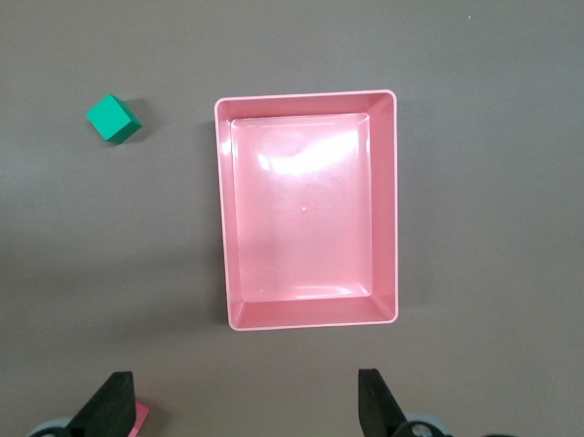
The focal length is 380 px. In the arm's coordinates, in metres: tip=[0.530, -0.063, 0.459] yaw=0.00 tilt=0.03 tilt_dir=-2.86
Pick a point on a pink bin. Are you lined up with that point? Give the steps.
Pink bin: at (226, 214)
Going straight down, the gripper lands at: (269, 238)
Gap right in the image ≈ -0.059 m
Gap up in the image ≈ 0.046 m
Image right, in the arm's axes = (cos(yaw), sin(yaw)) = (cos(0.00), sin(0.00)) = (1.000, 0.000)
Image up, in the arm's axes = (-sin(yaw), cos(yaw)) = (0.000, 1.000)
Move = gap right × image right + gap up × image up = -0.059 × (1.000, 0.000) + 0.046 × (0.000, 1.000) = (-0.059, 0.046) m
New position = tip + move = (0.530, -0.063) + (-0.059, 0.046) = (0.471, -0.017) m
Distance to move = √((-0.059)² + 0.046²) = 0.075 m
Lined up (within 0.02 m)? 0.075 ≥ 0.02, so no
